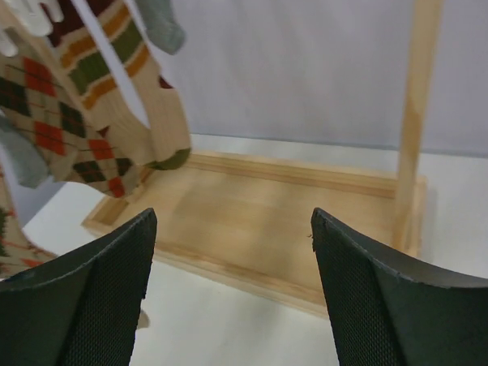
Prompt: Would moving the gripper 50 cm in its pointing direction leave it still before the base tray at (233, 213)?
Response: No.

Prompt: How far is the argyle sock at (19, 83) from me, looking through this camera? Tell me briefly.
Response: Depth: 33.7 cm.

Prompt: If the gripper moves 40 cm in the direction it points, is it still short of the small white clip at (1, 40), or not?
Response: No.

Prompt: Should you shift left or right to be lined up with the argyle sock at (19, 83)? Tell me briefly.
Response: Left, no doubt.

